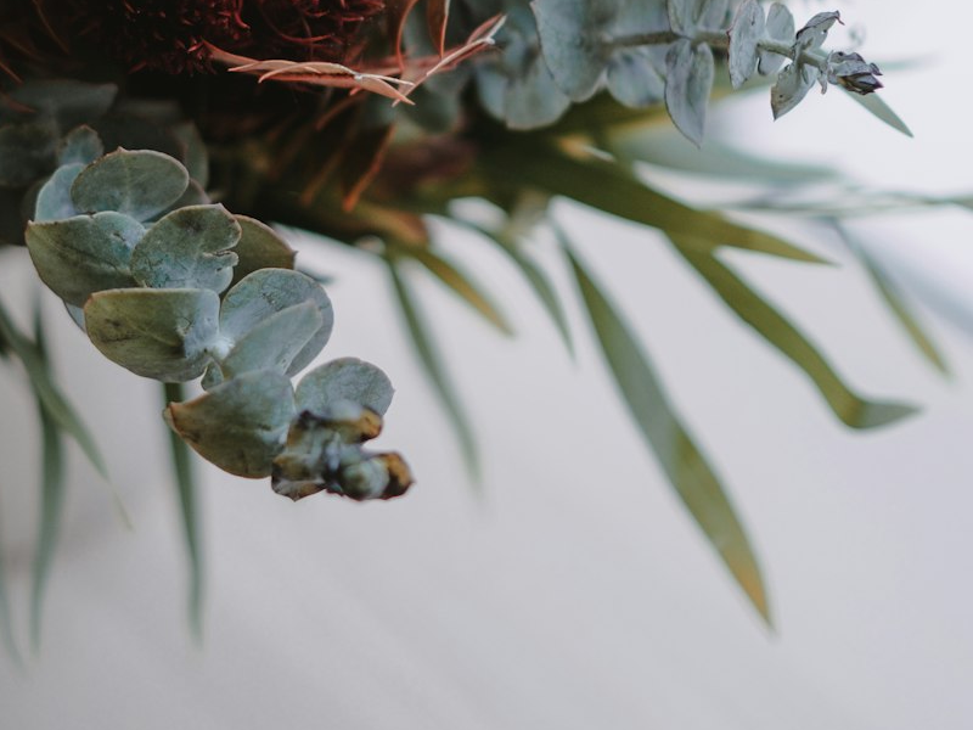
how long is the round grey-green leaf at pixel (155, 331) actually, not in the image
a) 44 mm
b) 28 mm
b)
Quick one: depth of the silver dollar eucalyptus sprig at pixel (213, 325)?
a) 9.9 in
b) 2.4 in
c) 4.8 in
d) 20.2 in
d)
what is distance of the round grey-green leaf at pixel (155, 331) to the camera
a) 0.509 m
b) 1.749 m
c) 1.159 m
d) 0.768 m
a)
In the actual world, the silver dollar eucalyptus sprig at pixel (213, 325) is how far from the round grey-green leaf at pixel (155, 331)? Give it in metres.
0.012 m
